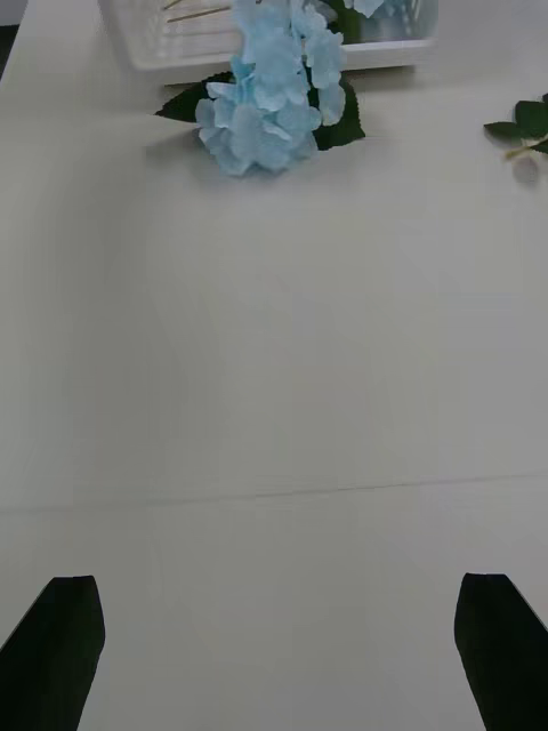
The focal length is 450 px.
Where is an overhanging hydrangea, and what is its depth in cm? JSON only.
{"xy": [268, 97], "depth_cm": 40.1}
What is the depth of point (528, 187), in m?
0.421
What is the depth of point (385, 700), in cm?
25.7
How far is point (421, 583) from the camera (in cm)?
28.2
